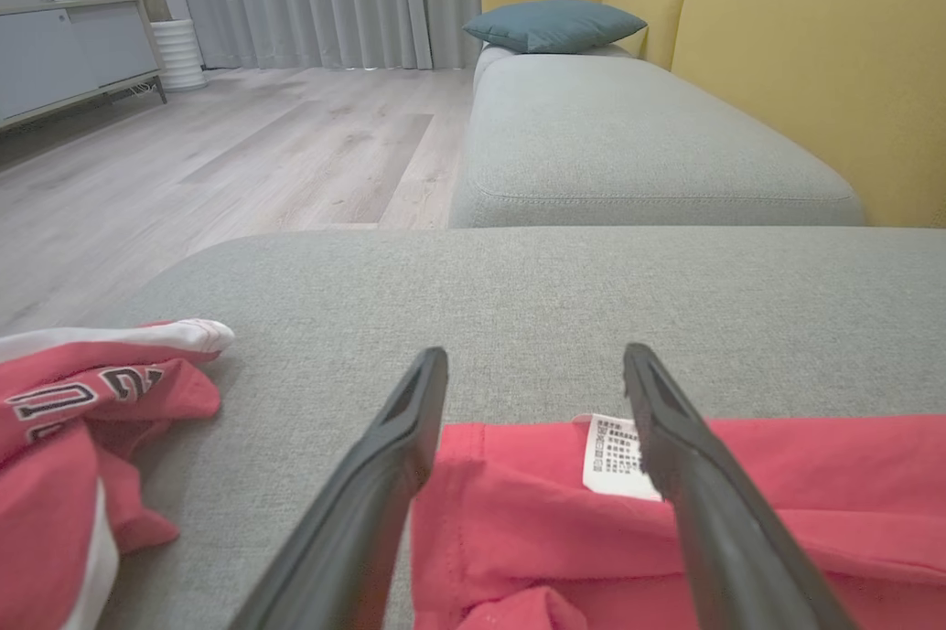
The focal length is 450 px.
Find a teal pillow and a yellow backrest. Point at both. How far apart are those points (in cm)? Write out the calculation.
Teal pillow: pixel (552, 23), depth: about 143.3 cm
Yellow backrest: pixel (908, 82), depth: about 56.3 cm
Difference across the image: about 78.5 cm
Depth difference = 143.3 - 56.3 = 87.0 cm
Total distance = sqrt(difference across the image^2 + depth difference^2) = sqrt(78.5^2 + 87.0^2) = 117.2 cm
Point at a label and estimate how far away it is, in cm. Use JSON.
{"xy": [611, 456], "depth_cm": 15.7}
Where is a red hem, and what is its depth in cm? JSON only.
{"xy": [862, 483], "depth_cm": 17.4}
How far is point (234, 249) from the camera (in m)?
0.373
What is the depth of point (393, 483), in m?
0.074
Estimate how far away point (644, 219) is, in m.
0.557
